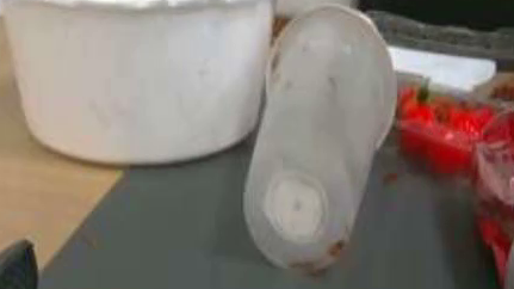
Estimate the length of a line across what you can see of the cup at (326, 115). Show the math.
Physical size: about 14.7 cm
Edge pixels: (295, 266), (349, 7)
Size in pixels = sqrt((349 - 295)^2 + (266 - 7)^2) = 265 px
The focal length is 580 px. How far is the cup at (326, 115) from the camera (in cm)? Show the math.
Distance = focal length * physical size / size in pixels = 580 * 14.7 / 265 = 32.2 cm
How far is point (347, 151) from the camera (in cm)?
29.9
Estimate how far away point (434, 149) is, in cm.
41.6
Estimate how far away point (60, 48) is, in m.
0.376
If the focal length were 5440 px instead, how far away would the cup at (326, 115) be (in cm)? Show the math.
Distance = focal length * physical size / size in pixels = 5440 * 14.7 / 265 = 301.8 cm
